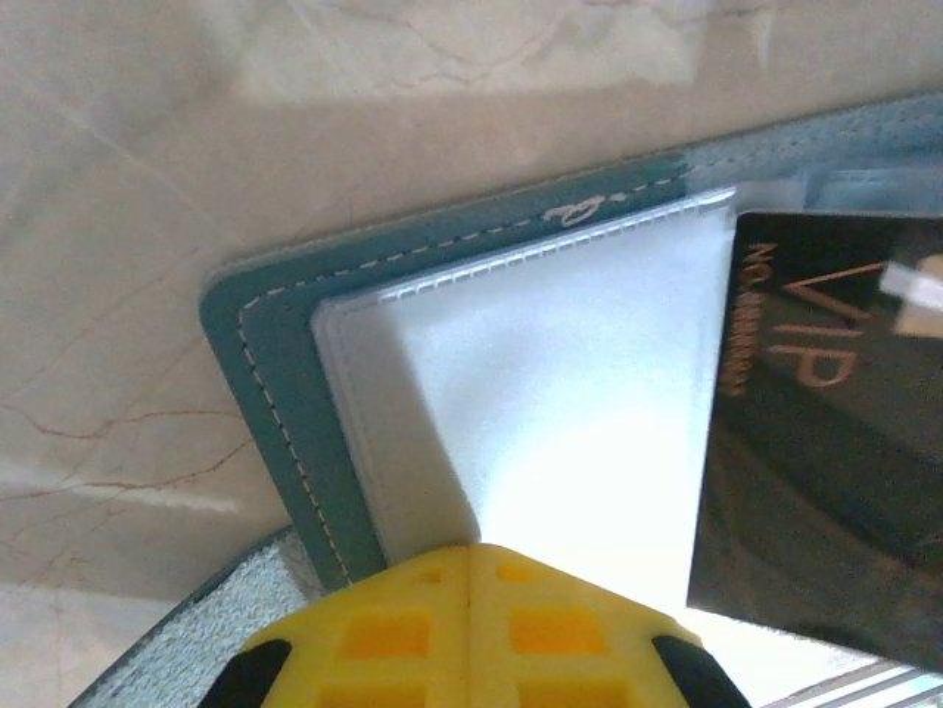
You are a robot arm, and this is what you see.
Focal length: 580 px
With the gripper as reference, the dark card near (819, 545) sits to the right.
